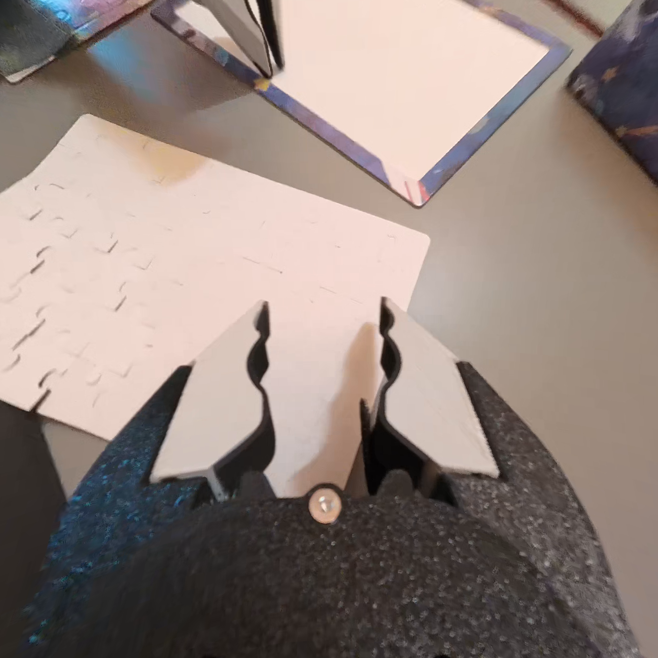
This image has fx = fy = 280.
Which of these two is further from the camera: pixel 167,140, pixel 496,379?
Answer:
My answer is pixel 167,140.
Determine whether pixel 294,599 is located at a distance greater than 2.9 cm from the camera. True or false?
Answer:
true
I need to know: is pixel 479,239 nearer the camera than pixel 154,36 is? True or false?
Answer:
true
